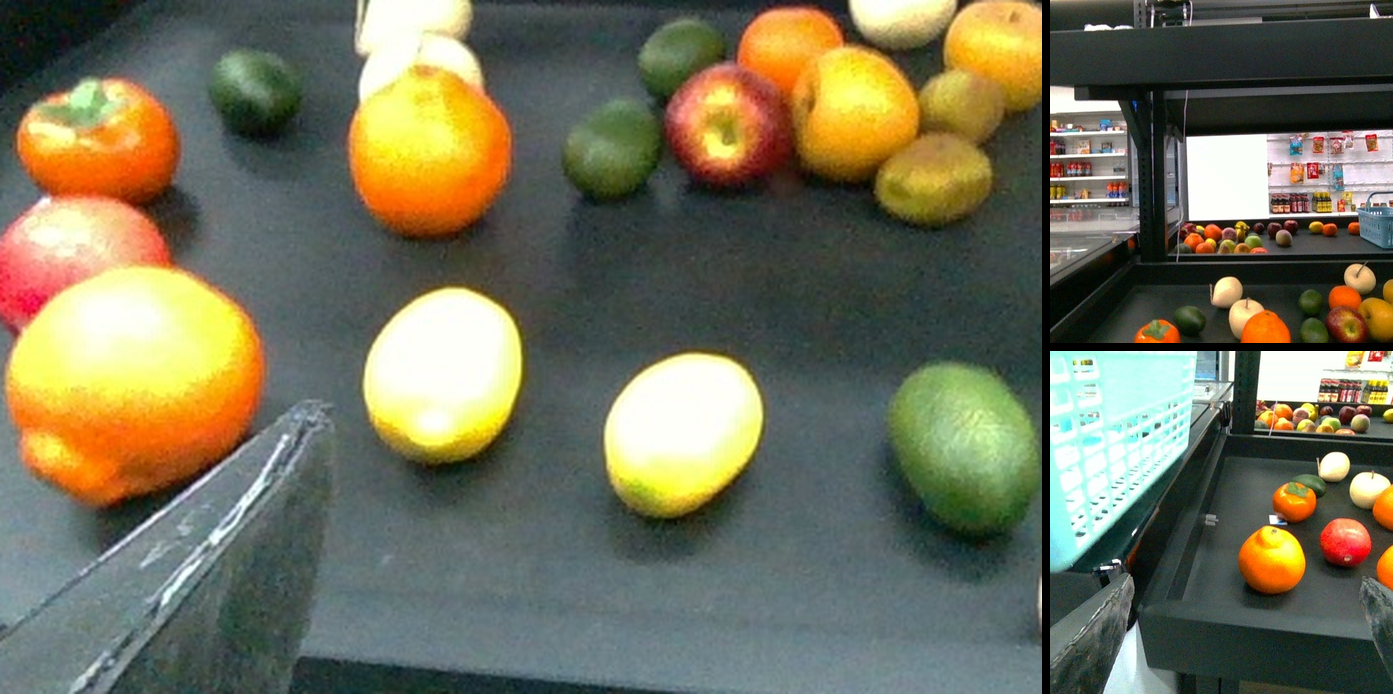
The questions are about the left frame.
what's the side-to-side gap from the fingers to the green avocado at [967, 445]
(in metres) 0.118 m to the right
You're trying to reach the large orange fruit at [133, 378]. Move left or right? left
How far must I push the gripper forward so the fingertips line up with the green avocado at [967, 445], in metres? 0.228 m
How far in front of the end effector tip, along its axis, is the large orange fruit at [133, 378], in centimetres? 23.4 cm
